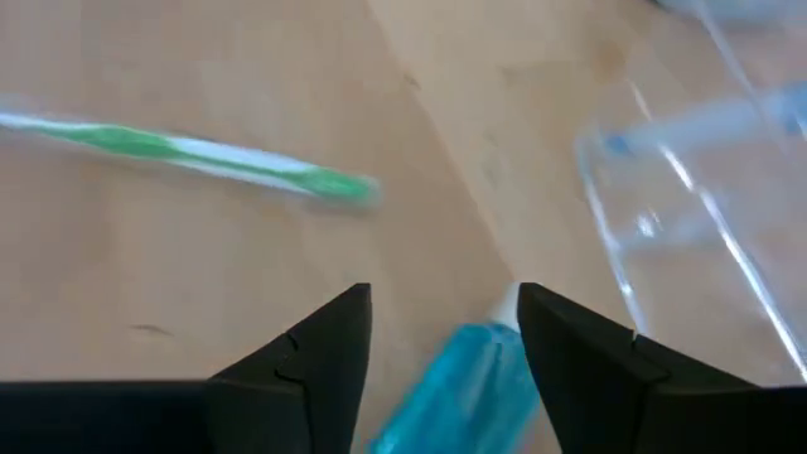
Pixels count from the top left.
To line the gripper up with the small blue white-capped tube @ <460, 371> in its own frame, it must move 4cm down.
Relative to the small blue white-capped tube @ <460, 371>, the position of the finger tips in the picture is higher.
